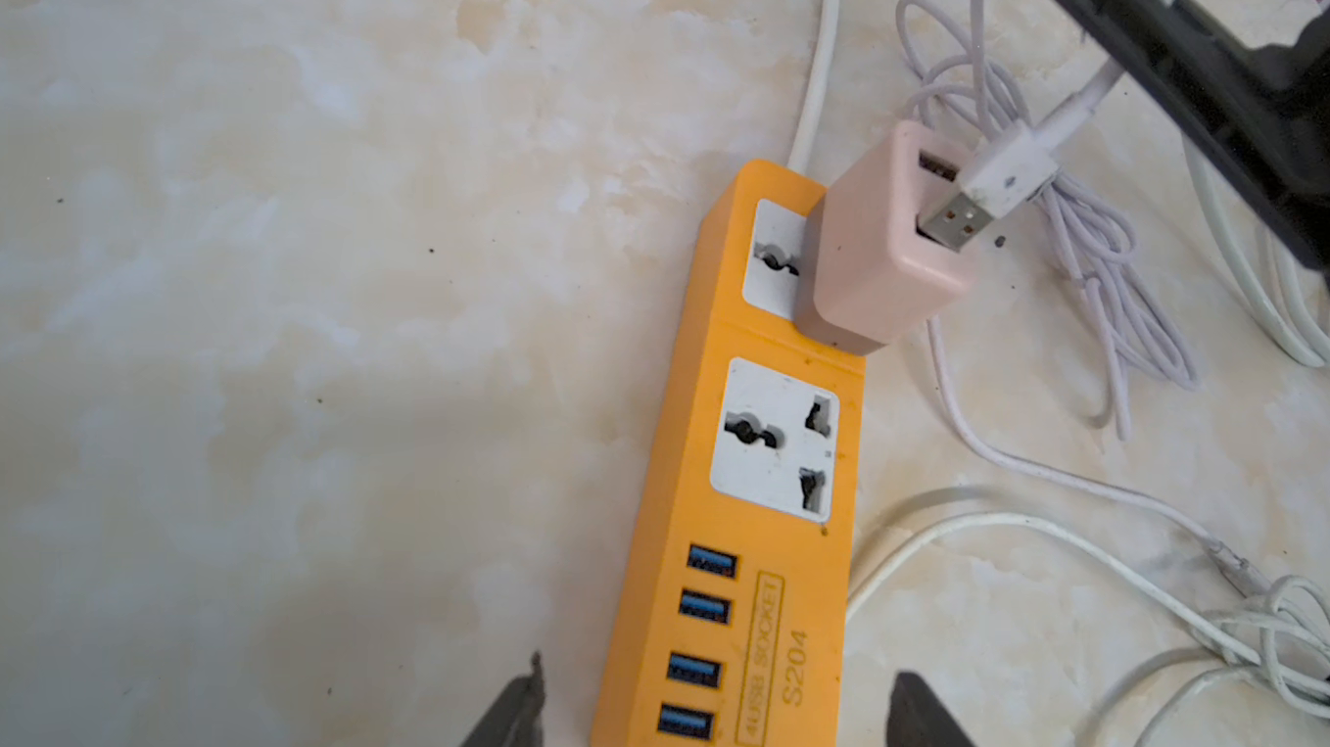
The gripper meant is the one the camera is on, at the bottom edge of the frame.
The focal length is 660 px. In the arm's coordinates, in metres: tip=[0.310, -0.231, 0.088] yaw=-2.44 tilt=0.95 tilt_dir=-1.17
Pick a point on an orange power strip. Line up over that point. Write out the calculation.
Orange power strip: at (719, 696)
Going straight down, the gripper lands at: (632, 697)
Gap right in the image ~ 0.018 m
Gap up in the image ~ 0.000 m
Image right, in the arm's axes = (cos(yaw), sin(yaw)) = (cos(-2.44), sin(-2.44)) = (-0.764, -0.645)
Image up, in the arm's axes = (-sin(yaw), cos(yaw)) = (0.645, -0.764)
Move = gap right * image right + gap up * image up = 0.018 * (-0.764, -0.645) + 0.000 * (0.645, -0.764) = (-0.014, -0.012) m
New position = tip + move = (0.310, -0.231) + (-0.014, -0.012) = (0.296, -0.243) m
Distance to move = sqrt((-0.014)**2 + (-0.012)**2) = 0.018 m
Lined up already (within 0.02 m)? 0.018 < 0.02, so yes
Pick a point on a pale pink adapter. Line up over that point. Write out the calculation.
Pale pink adapter: at (881, 276)
Going straight down, the gripper lands at: (632, 697)
Gap right in the image ~ 0.044 m
Gap up in the image ~ 0.081 m
Image right, in the arm's axes = (cos(yaw), sin(yaw)) = (cos(-2.44), sin(-2.44)) = (-0.764, -0.645)
Image up, in the arm's axes = (-sin(yaw), cos(yaw)) = (0.645, -0.764)
Move = gap right * image right + gap up * image up = 0.044 * (-0.764, -0.645) + 0.081 * (0.645, -0.764) = (0.019, -0.090) m
New position = tip + move = (0.310, -0.231) + (0.019, -0.090) = (0.329, -0.321) m
Distance to move = sqrt(0.019**2 + (-0.090)**2) = 0.092 m
Lined up already (within 0.02 m)? 0.092 >= 0.02, so no
